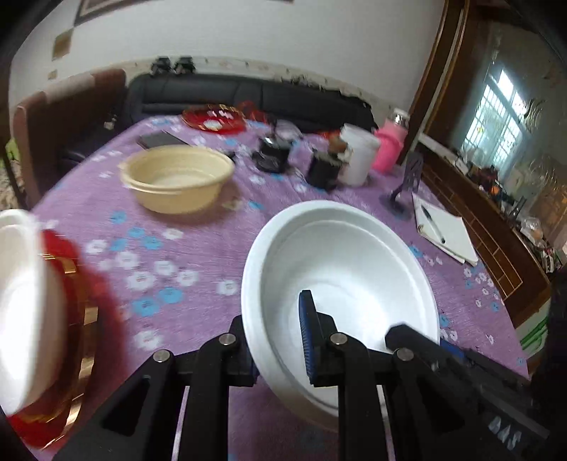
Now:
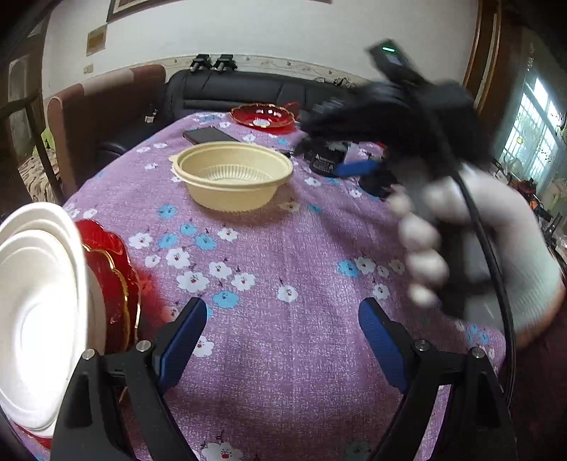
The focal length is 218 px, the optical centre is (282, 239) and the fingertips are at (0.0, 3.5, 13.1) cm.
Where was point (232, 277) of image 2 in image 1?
[176, 274]
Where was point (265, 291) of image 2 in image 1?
[206, 286]
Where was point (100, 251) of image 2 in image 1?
[58, 258]
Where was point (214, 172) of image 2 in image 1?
[161, 176]
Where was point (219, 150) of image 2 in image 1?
[166, 155]
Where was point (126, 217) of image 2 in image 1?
[82, 226]
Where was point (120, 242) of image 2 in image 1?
[76, 249]
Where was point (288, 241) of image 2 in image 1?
[228, 238]
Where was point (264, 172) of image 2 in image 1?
[207, 173]
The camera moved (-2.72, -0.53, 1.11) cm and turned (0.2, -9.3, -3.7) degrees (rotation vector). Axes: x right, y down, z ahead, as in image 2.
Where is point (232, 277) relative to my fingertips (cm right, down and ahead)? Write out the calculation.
Same point in image 1: (176, 274)
Lens distortion: too large to triangulate
Depth: about 19.4 cm
Right of the camera: about -4.6 cm
Down from the camera: about 3.5 cm
From the fingertips = (right, down, depth) - fingertips = (-4.6, 3.5, 19.4) - (0.0, 3.5, 13.1) = (-4.6, 0.0, 6.3) cm
Between the fingers? no
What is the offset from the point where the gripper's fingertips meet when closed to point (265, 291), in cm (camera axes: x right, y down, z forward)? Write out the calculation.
Same point in image 1: (206, 286)
Lens distortion: too large to triangulate
Depth: about 19.1 cm
Right of the camera = (x - centre x) * depth / focal length = (265 - 282) * 19.1 / 218 = -1.5 cm
Down from the camera = (y - centre y) * depth / focal length = (291 - 239) * 19.1 / 218 = 4.6 cm
From the fingertips = (right, down, depth) - fingertips = (-1.5, 4.6, 19.1) - (0.0, 3.5, 13.1) = (-1.5, 1.1, 6.0) cm
Between the fingers? no
